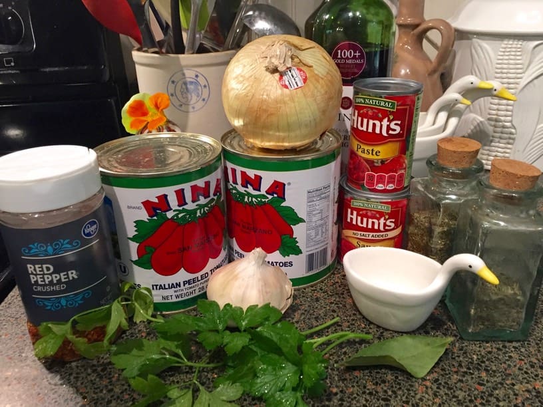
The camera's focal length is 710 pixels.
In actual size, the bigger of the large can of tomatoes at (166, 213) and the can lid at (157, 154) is the large can of tomatoes.
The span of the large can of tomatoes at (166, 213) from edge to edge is 87 mm.
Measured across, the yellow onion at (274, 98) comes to 93 mm.
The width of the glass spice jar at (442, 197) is 54 mm.
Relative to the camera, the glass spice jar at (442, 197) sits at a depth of 590 mm.
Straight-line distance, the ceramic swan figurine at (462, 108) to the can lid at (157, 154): 295 mm.
